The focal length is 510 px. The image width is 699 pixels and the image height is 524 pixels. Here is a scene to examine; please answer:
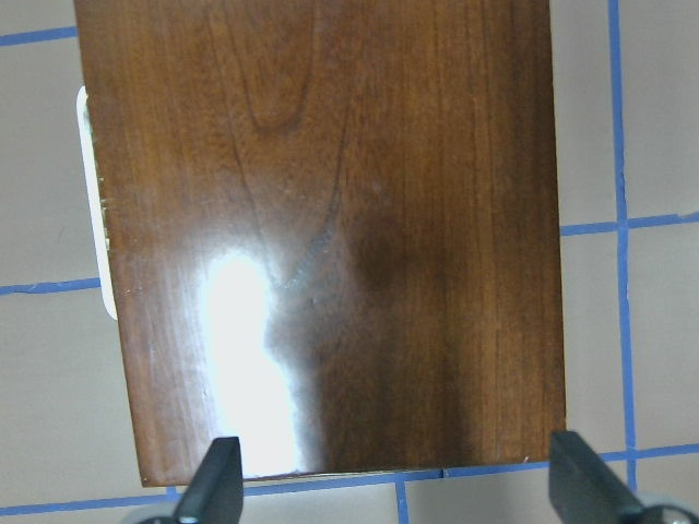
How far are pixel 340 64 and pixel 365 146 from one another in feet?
0.15

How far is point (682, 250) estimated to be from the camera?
1.653ft

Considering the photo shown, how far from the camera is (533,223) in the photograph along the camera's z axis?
0.936 feet

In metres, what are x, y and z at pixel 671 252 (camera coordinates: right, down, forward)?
(0.318, -0.011, 0.504)

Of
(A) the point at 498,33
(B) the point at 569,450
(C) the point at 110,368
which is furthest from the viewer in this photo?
(C) the point at 110,368

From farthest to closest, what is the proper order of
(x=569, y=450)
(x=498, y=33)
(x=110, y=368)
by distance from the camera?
1. (x=110, y=368)
2. (x=498, y=33)
3. (x=569, y=450)

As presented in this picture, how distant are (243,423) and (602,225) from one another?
0.40 m

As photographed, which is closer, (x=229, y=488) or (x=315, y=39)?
(x=229, y=488)

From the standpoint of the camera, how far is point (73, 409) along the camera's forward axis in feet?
1.72

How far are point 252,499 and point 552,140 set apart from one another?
46.0 centimetres

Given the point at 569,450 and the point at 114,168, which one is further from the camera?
the point at 114,168

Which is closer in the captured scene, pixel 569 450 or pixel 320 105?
pixel 569 450

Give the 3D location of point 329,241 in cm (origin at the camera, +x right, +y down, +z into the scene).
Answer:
(-1.3, -1.3, 28.8)

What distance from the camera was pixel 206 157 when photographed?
0.928 feet

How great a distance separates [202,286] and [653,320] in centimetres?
45.1

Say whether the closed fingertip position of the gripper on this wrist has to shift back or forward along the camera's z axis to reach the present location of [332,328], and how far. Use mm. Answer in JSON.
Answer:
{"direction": "forward", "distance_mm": 134}

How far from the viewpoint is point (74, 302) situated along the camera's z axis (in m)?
0.51

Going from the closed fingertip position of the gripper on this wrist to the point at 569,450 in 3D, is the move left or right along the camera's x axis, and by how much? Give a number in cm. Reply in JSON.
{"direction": "right", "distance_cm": 4.4}

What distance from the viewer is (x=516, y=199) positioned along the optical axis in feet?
0.93

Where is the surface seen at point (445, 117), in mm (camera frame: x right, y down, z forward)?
(51, -81, 279)

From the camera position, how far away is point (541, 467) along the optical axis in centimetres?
52.7

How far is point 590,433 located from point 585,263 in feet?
0.59

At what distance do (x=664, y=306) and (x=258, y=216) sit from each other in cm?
43.6

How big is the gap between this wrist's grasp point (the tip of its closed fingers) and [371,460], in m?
0.16

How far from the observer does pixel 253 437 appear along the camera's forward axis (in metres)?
0.30

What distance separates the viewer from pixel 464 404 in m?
0.30

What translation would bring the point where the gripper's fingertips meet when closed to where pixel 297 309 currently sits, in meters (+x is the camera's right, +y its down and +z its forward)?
(-0.044, -0.031, 0.133)
